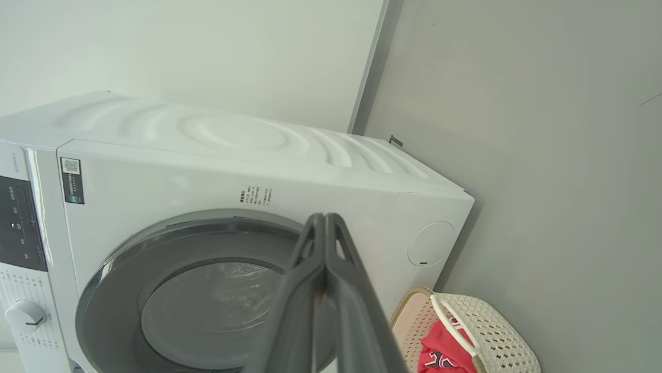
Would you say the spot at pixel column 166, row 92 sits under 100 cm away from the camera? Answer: yes
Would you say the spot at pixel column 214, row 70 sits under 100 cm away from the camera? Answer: yes
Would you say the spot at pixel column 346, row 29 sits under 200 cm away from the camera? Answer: yes
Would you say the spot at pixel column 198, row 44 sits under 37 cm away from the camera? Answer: no
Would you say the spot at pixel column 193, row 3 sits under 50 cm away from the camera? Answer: no
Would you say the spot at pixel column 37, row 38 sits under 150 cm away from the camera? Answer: yes
